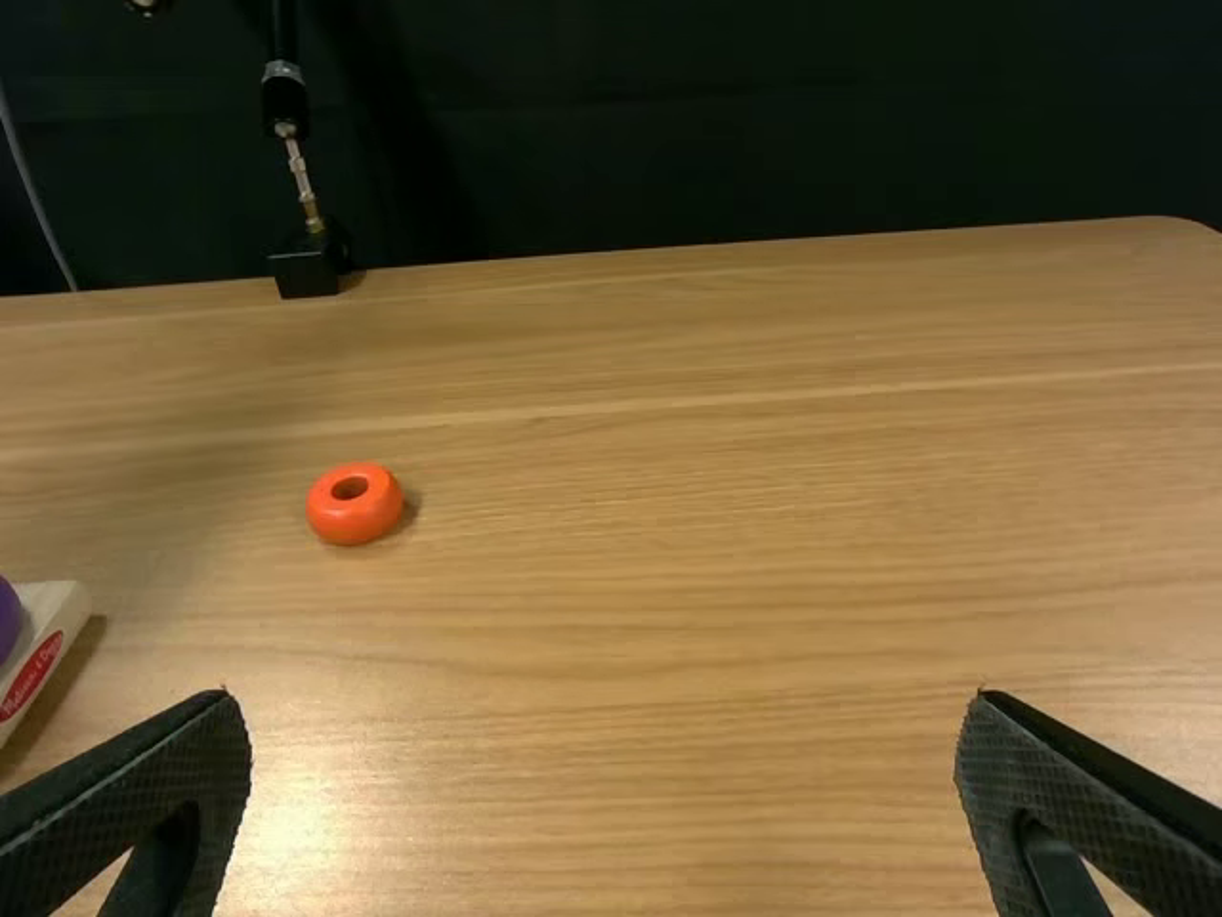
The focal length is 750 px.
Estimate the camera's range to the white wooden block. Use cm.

29.2 centimeters.

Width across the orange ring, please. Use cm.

4.2 centimeters.

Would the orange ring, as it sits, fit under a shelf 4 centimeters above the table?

Yes.

